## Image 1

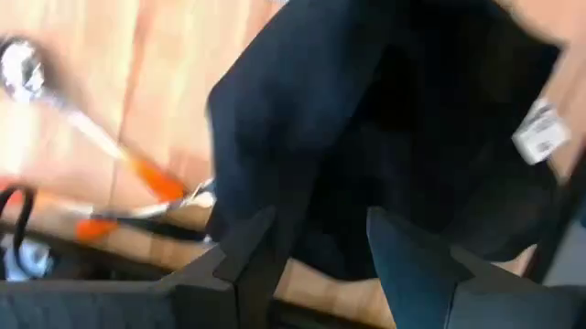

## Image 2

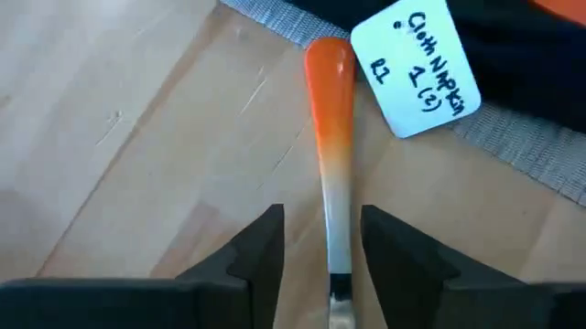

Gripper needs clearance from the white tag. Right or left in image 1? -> Left.
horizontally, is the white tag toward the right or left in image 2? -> Right.
